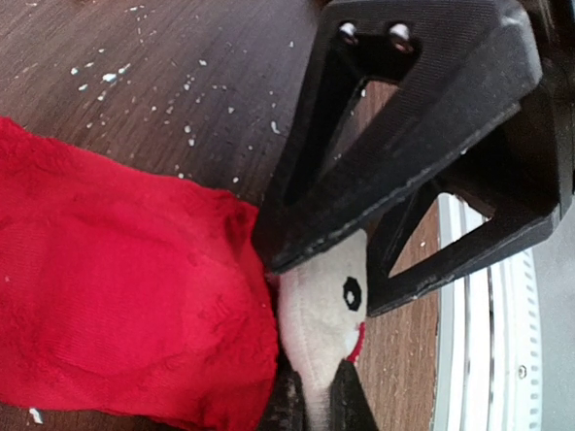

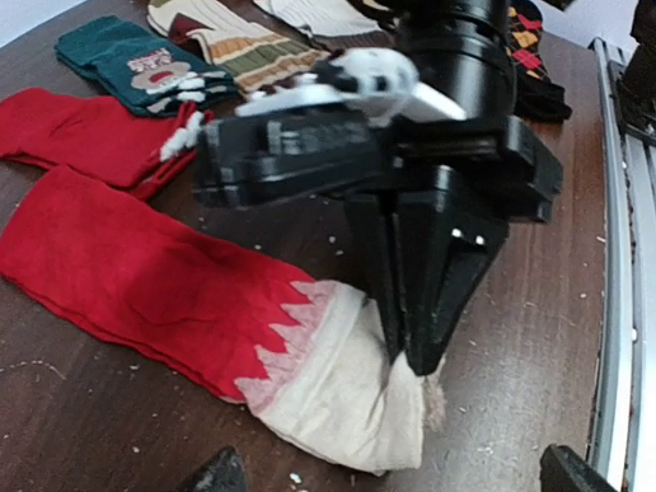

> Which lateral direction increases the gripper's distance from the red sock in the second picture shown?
Right.
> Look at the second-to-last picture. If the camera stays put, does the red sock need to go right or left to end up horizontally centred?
Right.
